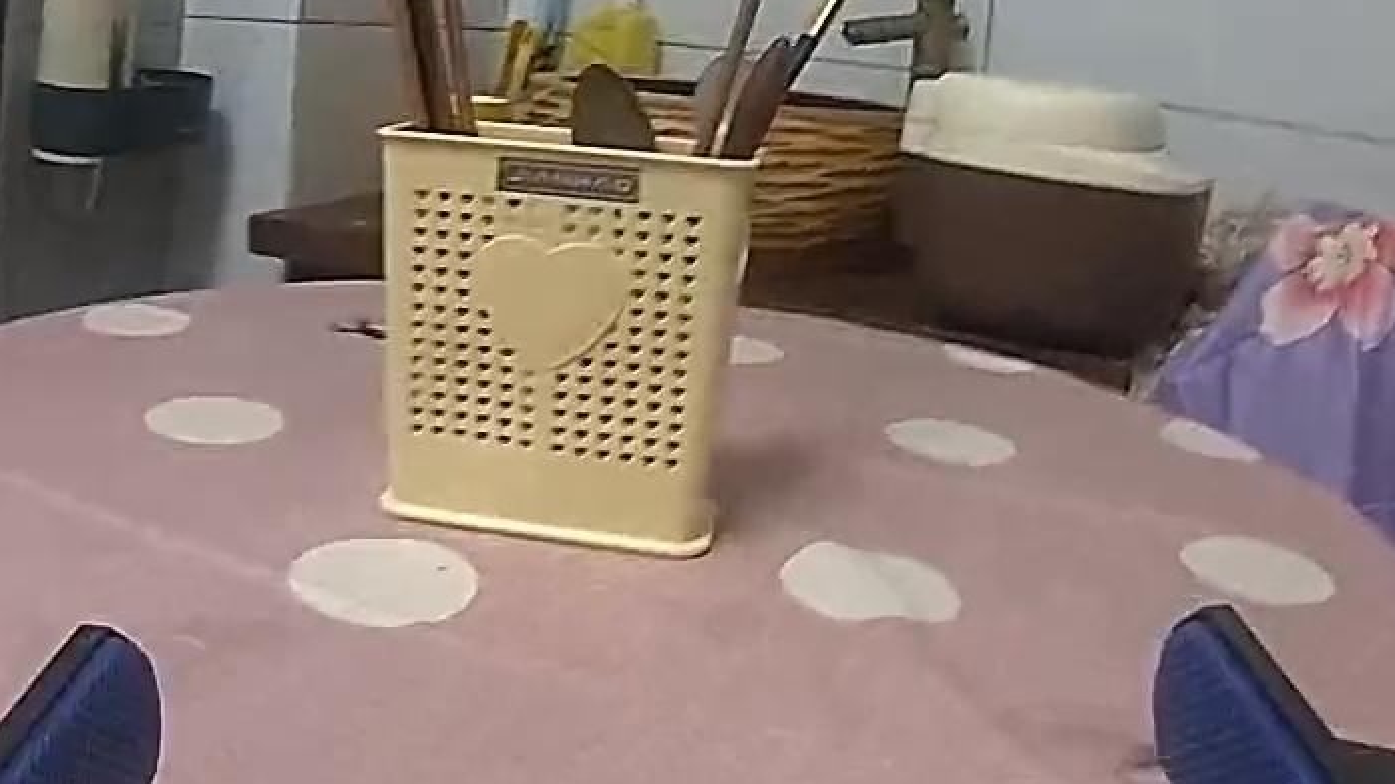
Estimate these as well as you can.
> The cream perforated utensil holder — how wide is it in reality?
Roughly 13.0 centimetres
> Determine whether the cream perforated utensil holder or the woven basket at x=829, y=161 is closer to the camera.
The cream perforated utensil holder
